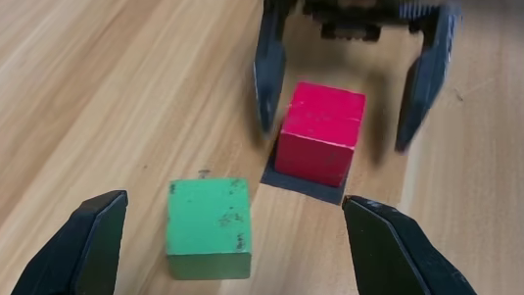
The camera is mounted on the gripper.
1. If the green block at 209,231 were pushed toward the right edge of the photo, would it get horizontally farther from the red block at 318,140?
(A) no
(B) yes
(A) no
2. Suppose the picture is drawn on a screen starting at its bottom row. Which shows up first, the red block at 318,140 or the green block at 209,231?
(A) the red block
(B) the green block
(B) the green block
